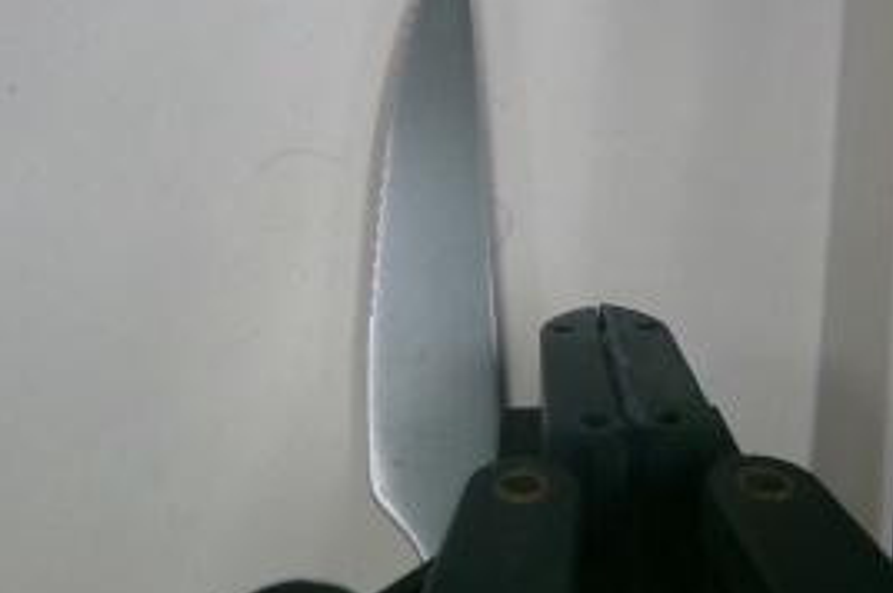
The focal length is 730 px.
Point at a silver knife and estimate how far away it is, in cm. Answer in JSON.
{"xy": [434, 364], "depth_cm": 10.7}
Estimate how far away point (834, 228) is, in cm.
13.3
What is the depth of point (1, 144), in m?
0.12
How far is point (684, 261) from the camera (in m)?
0.13
